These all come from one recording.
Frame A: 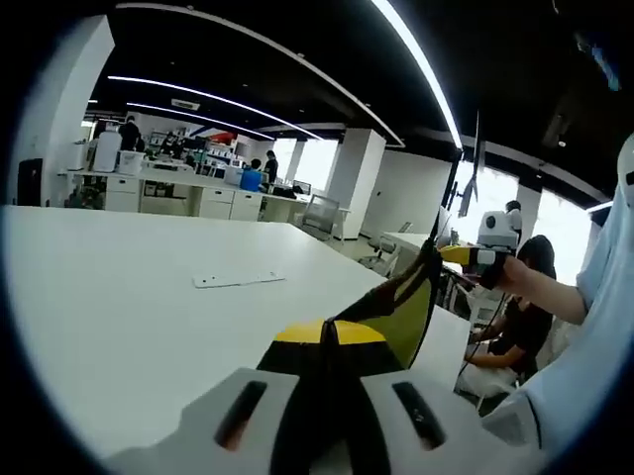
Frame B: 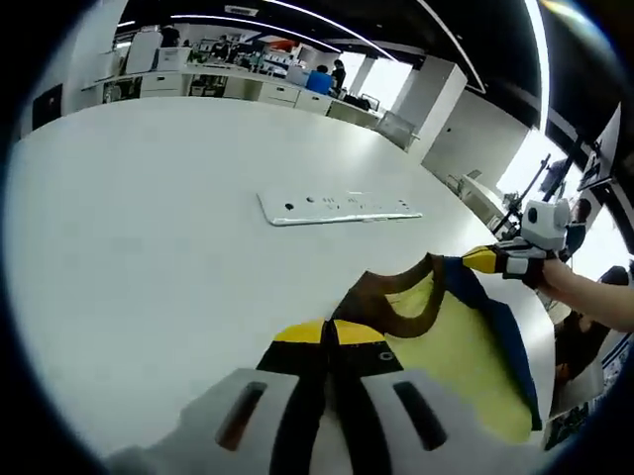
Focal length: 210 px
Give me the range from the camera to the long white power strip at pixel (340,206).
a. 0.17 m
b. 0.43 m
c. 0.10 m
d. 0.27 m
d
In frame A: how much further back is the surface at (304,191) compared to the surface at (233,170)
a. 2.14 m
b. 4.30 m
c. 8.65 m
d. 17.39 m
a
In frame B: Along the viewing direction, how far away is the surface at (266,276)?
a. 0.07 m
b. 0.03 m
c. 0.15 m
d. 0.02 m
c
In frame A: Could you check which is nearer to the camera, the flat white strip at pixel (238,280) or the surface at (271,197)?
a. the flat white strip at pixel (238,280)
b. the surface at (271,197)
a
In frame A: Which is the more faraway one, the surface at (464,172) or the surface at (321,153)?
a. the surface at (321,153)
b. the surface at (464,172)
a
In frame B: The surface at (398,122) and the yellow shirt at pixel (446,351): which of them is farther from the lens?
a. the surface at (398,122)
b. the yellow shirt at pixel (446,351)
a
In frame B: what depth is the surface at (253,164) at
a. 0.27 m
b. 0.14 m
a
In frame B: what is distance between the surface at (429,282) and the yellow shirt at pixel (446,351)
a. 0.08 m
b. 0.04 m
a
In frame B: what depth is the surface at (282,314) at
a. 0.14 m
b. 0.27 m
a
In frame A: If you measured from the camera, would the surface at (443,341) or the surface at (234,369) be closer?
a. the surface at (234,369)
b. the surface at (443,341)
a
